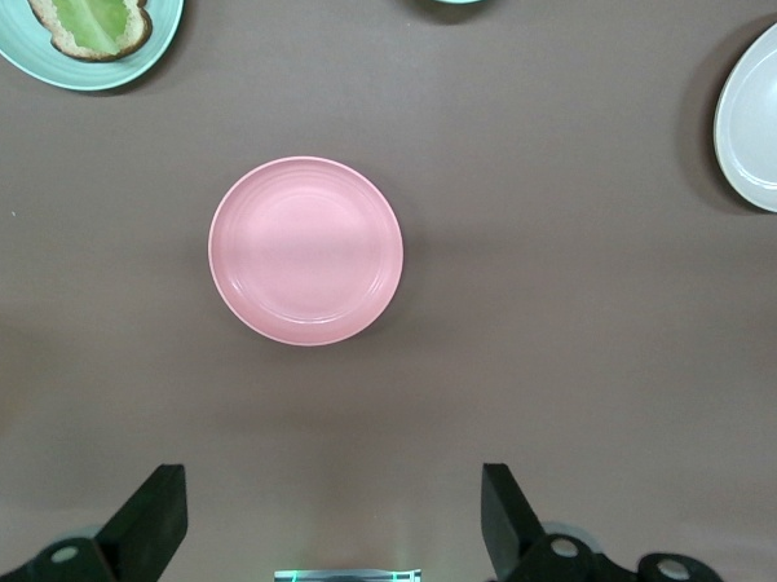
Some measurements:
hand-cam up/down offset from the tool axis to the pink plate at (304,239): Up: 77 millimetres.
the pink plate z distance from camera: 534 millimetres.
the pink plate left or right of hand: Left.
